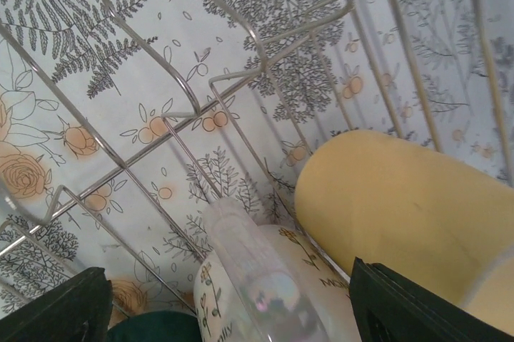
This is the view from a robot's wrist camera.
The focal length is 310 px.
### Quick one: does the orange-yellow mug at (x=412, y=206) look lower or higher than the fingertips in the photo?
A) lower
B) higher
B

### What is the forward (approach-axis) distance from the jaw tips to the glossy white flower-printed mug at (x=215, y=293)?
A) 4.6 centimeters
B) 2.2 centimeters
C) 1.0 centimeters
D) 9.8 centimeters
A

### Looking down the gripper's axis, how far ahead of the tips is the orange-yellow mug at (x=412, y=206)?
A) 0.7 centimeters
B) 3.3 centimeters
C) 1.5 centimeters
B

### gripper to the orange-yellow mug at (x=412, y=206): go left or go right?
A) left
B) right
B

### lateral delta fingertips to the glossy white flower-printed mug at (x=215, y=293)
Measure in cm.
Left 1.2 centimeters

